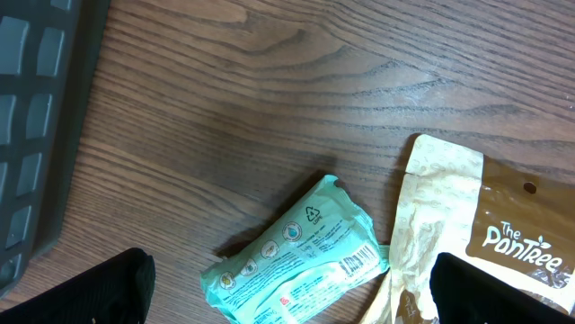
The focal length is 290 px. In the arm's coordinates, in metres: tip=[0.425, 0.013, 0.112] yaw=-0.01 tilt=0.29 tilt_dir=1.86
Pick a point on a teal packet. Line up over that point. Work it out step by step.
Teal packet: pixel (316, 255)
Going straight down, the gripper lands at: (301, 180)
Error right in the picture ≈ 0.012 m
Error up in the picture ≈ -0.044 m
Picture right, in the arm's axes = (cos(yaw), sin(yaw)) = (cos(-0.01), sin(-0.01)) = (1.000, -0.010)
Picture up, in the arm's axes = (-sin(yaw), cos(yaw)) = (0.010, 1.000)
Move = error right × picture right + error up × picture up = 0.012 × (1.000, -0.010) + (-0.044) × (0.010, 1.000) = (0.012, -0.044) m
Target = tip + move = (0.425, 0.013) + (0.012, -0.044) = (0.437, -0.031) m
Length of the move = √(0.012² + (-0.044)²) = 0.046 m
Already lined up (within 0.02 m)? 0.046 ≥ 0.02, so no
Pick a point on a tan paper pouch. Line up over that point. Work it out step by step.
Tan paper pouch: pixel (486, 212)
Going straight down, the gripper lands at: (301, 180)
Error right in the picture ≈ 0.111 m
Error up in the picture ≈ -0.009 m
Picture right, in the arm's axes = (cos(yaw), sin(yaw)) = (cos(-0.01), sin(-0.01)) = (1.000, -0.010)
Picture up, in the arm's axes = (-sin(yaw), cos(yaw)) = (0.010, 1.000)
Move = error right × picture right + error up × picture up = 0.111 × (1.000, -0.010) + (-0.009) × (0.010, 1.000) = (0.111, -0.010) m
Target = tip + move = (0.425, 0.013) + (0.111, -0.010) = (0.536, 0.003) m
Length of the move = √(0.111² + (-0.010)²) = 0.111 m
Already lined up (within 0.02 m)? 0.111 ≥ 0.02, so no
